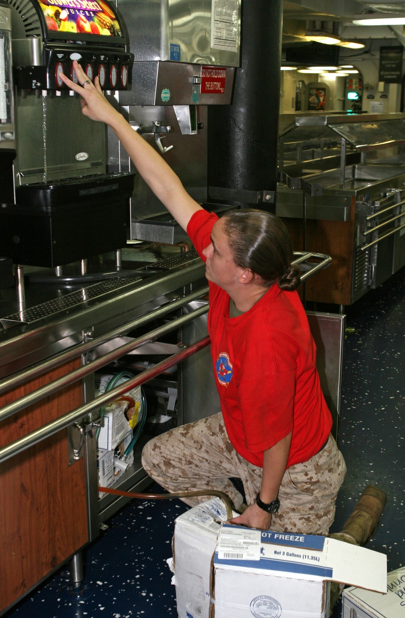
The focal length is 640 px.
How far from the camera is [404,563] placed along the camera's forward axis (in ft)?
6.73

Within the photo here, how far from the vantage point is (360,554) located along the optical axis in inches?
55.1

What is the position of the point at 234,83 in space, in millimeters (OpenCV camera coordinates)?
(147, -1034, 2906)

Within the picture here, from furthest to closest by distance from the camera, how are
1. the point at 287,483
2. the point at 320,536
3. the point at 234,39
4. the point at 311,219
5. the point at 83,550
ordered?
the point at 311,219
the point at 234,39
the point at 83,550
the point at 287,483
the point at 320,536

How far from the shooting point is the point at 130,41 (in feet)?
7.54

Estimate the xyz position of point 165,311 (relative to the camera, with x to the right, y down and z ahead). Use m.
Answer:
(-0.11, 0.01, 1.85)

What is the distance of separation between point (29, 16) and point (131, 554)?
168 centimetres

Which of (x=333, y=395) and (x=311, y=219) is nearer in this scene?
(x=333, y=395)

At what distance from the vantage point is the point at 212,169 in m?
3.04

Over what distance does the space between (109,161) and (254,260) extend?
3.58ft

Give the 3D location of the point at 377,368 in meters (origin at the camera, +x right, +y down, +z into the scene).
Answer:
(1.00, 0.34, 3.64)

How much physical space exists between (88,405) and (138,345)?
0.26 meters

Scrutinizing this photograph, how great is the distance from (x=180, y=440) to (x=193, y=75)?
1440 millimetres

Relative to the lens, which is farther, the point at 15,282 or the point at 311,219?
the point at 311,219

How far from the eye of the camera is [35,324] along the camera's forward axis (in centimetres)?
162

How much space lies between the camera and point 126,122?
194cm

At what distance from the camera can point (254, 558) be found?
4.53 ft

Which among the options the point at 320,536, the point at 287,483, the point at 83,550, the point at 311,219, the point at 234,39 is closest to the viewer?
the point at 320,536

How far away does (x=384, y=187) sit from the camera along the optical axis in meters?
4.71

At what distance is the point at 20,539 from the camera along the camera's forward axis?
168 centimetres

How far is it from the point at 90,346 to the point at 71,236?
15.3 inches

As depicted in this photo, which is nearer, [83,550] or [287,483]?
[287,483]

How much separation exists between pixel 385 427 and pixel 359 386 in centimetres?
45
